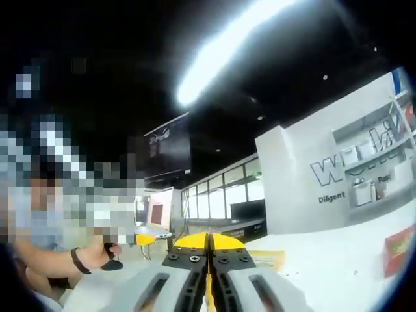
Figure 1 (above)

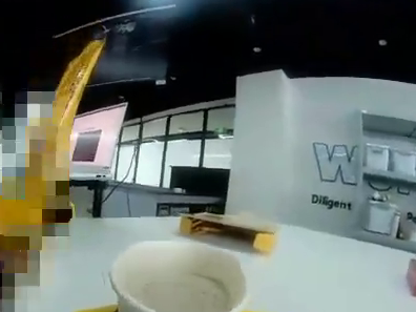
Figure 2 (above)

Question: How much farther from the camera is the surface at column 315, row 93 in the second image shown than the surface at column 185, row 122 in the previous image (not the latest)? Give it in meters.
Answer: 1.94 meters

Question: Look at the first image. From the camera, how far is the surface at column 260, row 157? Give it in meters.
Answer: 2.88 meters

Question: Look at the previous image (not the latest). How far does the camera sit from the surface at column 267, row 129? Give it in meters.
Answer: 2.76 meters

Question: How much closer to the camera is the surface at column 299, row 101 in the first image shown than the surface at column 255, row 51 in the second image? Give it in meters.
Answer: 0.62 meters

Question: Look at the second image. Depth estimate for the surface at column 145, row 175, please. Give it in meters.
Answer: 5.05 meters

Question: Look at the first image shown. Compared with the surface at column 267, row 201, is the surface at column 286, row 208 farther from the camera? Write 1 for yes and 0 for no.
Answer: 0

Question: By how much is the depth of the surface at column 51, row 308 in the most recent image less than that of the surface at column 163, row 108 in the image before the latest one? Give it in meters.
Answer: 2.02 meters

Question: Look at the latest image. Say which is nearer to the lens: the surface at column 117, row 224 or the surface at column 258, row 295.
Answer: the surface at column 258, row 295

